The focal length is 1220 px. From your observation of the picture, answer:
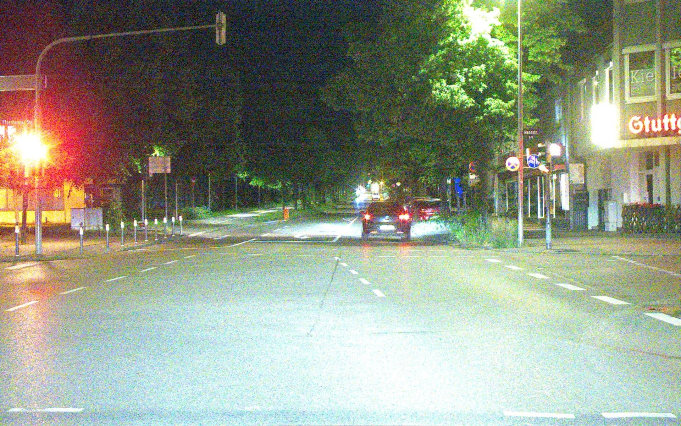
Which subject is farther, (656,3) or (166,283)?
(656,3)

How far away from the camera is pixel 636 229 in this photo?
40586 millimetres

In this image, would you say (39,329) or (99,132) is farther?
(99,132)

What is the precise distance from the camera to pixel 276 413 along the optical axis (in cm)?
848

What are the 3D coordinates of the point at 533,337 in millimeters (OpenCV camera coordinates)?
(2149, 1399, 13334)

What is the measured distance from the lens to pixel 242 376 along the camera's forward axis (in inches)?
404

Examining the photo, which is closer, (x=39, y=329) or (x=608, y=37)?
(x=39, y=329)

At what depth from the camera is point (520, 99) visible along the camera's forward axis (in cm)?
4050

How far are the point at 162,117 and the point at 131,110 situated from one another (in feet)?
5.44

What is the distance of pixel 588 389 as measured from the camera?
9692mm

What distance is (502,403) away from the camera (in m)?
9.16

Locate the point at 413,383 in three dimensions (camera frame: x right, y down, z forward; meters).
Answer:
(0.61, 1.42, 9.90)

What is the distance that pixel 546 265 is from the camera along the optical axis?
2815 centimetres

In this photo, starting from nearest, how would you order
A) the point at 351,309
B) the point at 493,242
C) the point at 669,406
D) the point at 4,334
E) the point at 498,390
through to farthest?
the point at 669,406, the point at 498,390, the point at 4,334, the point at 351,309, the point at 493,242

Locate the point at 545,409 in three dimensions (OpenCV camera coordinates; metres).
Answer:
(1.51, 1.45, 8.88)

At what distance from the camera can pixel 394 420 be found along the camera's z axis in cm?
823

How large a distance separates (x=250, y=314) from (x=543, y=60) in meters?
28.7

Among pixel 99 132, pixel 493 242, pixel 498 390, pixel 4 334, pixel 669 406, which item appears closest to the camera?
pixel 669 406

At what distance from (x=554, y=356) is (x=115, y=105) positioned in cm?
4975

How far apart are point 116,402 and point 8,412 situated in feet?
2.63

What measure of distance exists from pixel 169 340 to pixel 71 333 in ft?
4.16

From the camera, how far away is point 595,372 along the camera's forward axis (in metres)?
10.7

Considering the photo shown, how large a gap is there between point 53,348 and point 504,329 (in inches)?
203
